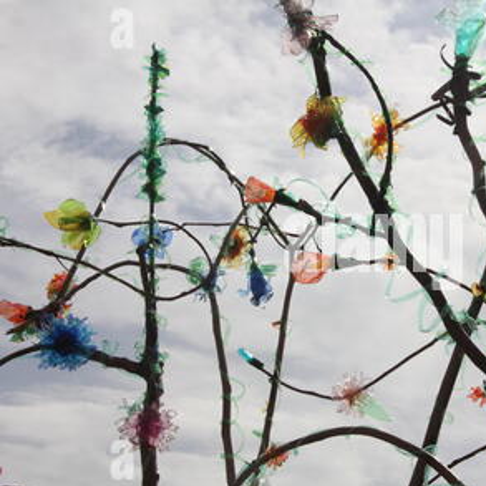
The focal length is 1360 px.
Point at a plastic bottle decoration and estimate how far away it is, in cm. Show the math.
Position in the image: (155, 130)
Endpoints: (153, 201), (155, 45)
Span in the image = √((155 - 153)² + (201 - 45)²) = 156 px
Actual span ≈ 36.2 cm
Depth = focal length · actual span / span in the image = 1360 · 36.2 / 156 = 315.6 cm
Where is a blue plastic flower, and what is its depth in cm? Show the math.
Position in the image: (65, 344)
Endpoints: (40, 365), (87, 325)
Span in the image = √((87 - 40)² + (365 - 325)²) = 62 px
Actual span ≈ 13.3 cm
Depth = focal length · actual span / span in the image = 1360 · 13.3 / 62 = 291.7 cm
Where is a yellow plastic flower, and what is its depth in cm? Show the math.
Position in the image: (317, 121)
Endpoints: (297, 146), (335, 97)
Span in the image = √((335 - 297)² + (146 - 97)²) = 62 px
Actual span ≈ 12.7 cm
Depth = focal length · actual span / span in the image = 1360 · 12.7 / 62 = 278.6 cm
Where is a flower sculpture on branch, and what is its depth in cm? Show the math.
Position in the image: (73, 224)
Endpoints: (58, 208), (92, 243)
Span in the image = √((92 - 58)² + (243 - 208)²) = 49 px
Actual span ≈ 11.1 cm
Depth = focal length · actual span / span in the image = 1360 · 11.1 / 49 = 308.1 cm
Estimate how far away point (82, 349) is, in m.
2.949
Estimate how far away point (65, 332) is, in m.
2.944
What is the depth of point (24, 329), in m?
3.022
